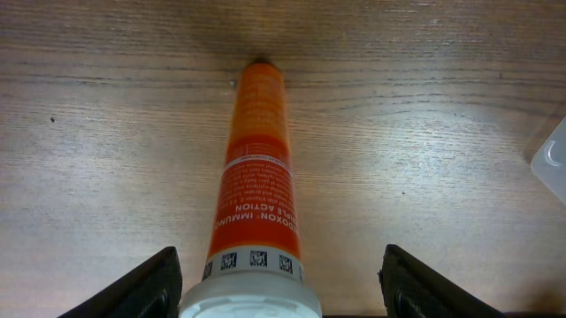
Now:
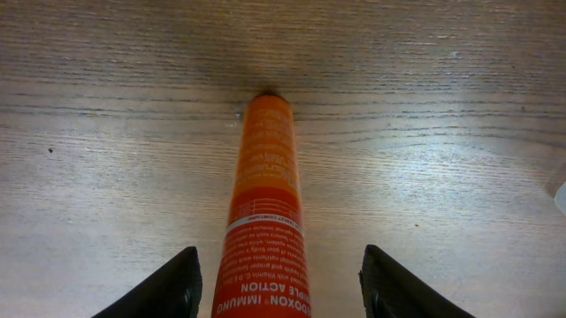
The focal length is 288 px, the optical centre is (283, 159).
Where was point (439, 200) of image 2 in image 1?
[423, 168]
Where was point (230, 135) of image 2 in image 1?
[225, 103]
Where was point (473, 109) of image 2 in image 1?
[454, 76]
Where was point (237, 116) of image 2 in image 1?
[231, 84]
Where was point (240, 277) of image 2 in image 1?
[234, 201]
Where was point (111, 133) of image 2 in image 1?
[111, 102]
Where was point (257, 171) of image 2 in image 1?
[250, 123]
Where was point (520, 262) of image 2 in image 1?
[501, 229]
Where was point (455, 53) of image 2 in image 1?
[435, 20]
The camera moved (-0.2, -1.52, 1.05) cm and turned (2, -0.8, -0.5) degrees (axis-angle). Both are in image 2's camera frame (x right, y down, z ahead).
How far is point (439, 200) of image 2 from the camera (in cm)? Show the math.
In image 1: (423, 168)
Lens distortion: small
With the camera's turn undone = (423, 168) rotated by (-2, 0.8, 0.5) degrees = (428, 179)
Shift in y = 179 − 200 = -21 px
Pixels from centre = 179 − 159 = 20 px
Depth = (focal length × move down − pixels from centre × move ahead) / shift = (288 × (-1.52) − 20 × 1.05) / (-21) = (-437.76 − 21) / (-21) = -458.76 / (-21) = 21.8 cm
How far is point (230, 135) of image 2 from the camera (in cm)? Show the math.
In image 1: (225, 103)
Lens distortion: small
With the camera's turn undone = (225, 103) rotated by (-2, 0.8, 0.5) degrees = (230, 113)
Shift in y = 113 − 135 = -22 px
Pixels from centre = 113 − 159 = -46 px
Depth = (focal length × move down − pixels from centre × move ahead) / shift = (288 × (-1.52) − (-46) × 1.05) / (-22) = (-437.76 − (-48.3)) / (-22) = -389.46 / (-22) = 17.7 cm
